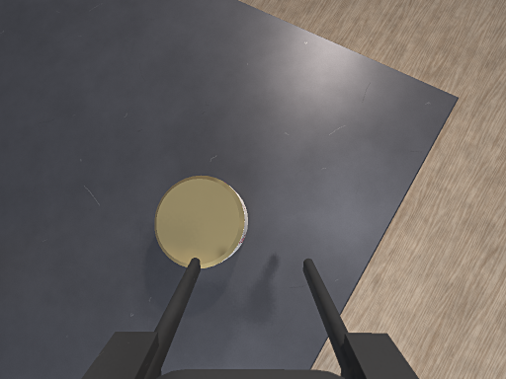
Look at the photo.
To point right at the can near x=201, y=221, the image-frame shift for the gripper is up.
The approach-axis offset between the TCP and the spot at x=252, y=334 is 0.039 m.
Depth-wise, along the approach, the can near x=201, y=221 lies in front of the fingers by 0.049 m.
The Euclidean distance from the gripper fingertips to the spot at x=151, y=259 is 0.133 m.
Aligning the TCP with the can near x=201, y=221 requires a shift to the left.
